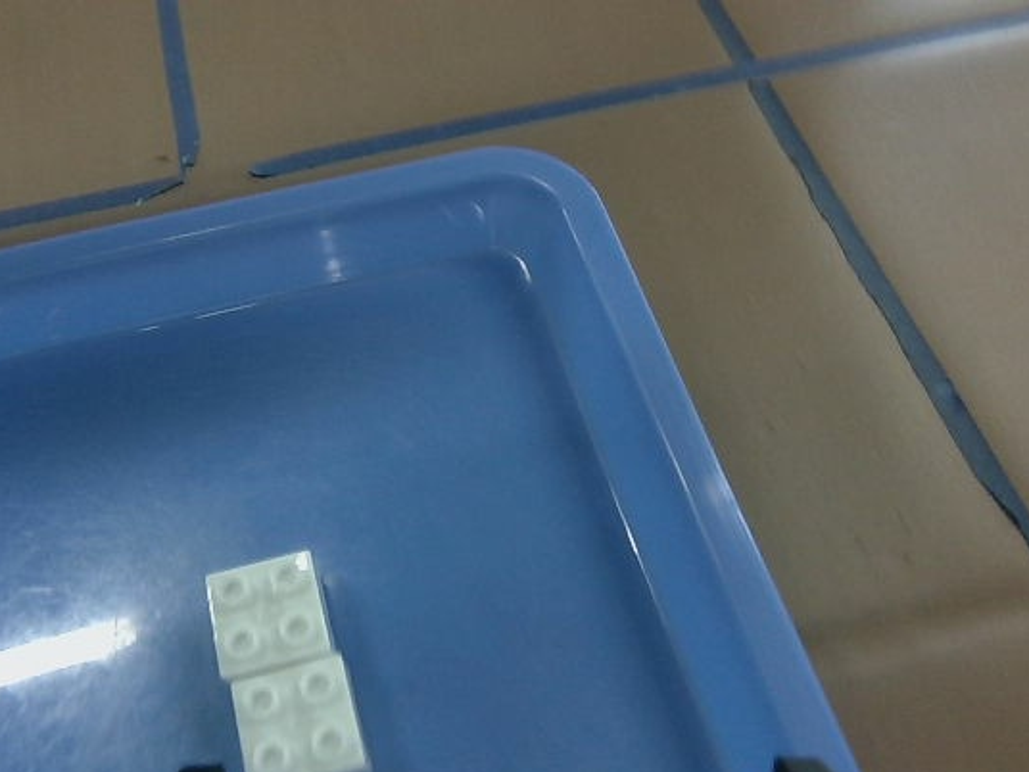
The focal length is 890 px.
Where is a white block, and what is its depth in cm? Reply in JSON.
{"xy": [298, 724], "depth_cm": 25.5}
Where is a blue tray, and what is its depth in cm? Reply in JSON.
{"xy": [400, 373], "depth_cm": 33.4}
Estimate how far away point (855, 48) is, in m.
0.382
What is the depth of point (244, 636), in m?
0.268
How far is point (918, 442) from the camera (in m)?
0.313
